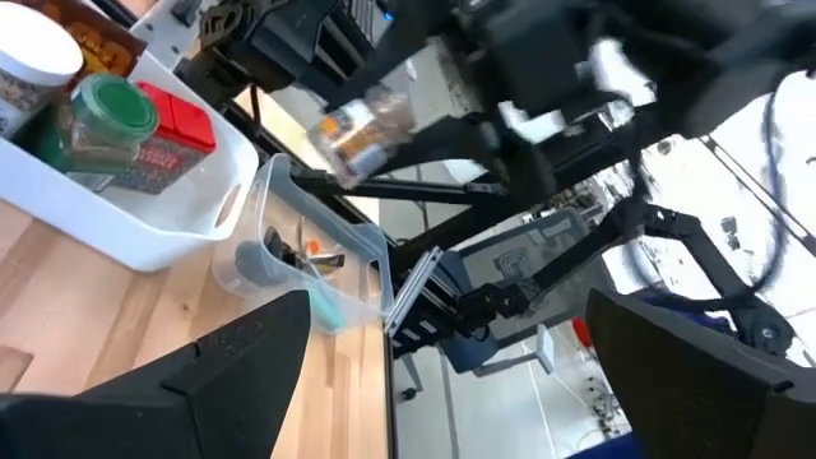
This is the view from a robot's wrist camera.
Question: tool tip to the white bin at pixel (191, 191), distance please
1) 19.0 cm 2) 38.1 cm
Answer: 2)

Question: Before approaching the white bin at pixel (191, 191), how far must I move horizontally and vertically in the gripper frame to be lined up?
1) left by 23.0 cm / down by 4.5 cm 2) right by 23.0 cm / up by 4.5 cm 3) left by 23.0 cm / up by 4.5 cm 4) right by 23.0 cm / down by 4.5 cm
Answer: 1)

